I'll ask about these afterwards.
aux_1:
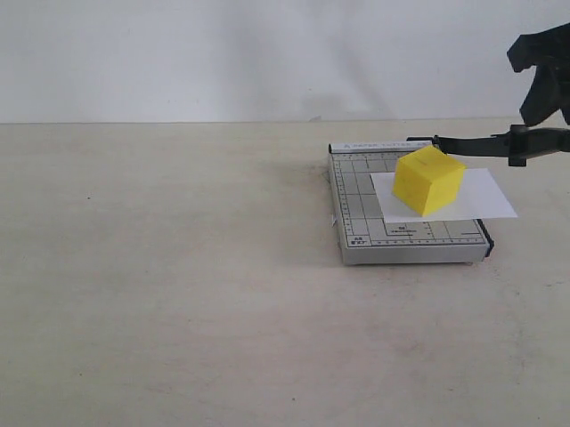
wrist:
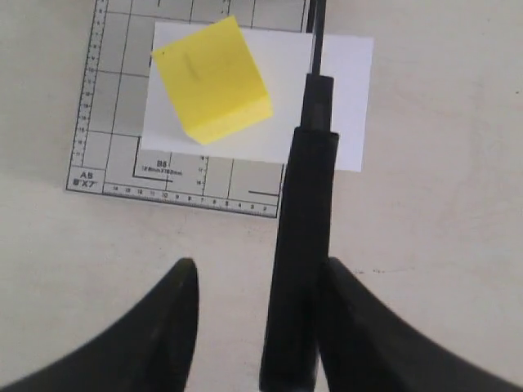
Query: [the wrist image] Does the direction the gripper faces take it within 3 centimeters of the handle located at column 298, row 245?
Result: yes
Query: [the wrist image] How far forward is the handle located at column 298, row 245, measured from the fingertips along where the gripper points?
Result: 1.4 centimeters
